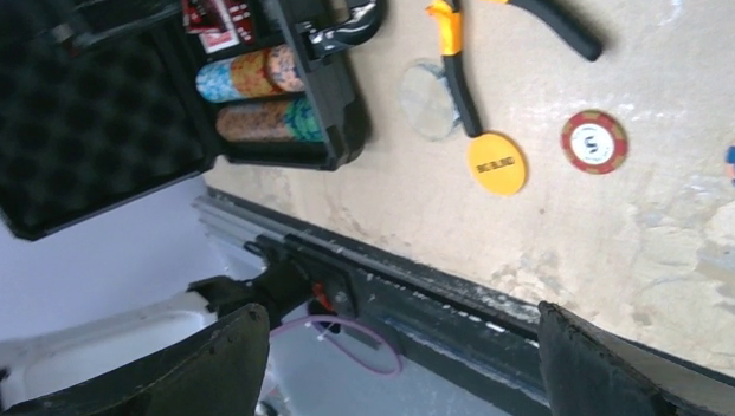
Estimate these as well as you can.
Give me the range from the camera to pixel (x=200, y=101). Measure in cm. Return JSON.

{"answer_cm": 55.4}

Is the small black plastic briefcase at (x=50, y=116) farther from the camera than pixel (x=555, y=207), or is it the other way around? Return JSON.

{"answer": "small black plastic briefcase at (x=50, y=116)"}

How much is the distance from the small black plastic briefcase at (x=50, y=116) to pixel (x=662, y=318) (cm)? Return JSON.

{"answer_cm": 57.5}

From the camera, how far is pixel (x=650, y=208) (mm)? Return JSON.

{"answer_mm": 290}

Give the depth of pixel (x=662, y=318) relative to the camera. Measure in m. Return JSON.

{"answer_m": 0.321}

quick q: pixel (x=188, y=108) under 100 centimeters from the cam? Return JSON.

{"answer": true}

